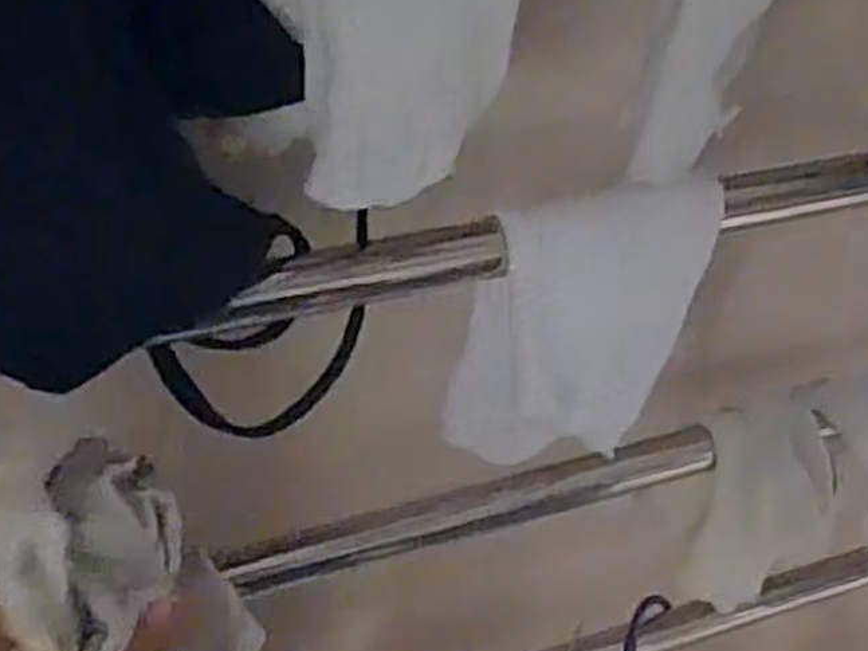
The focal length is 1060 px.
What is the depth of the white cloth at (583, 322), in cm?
42.0
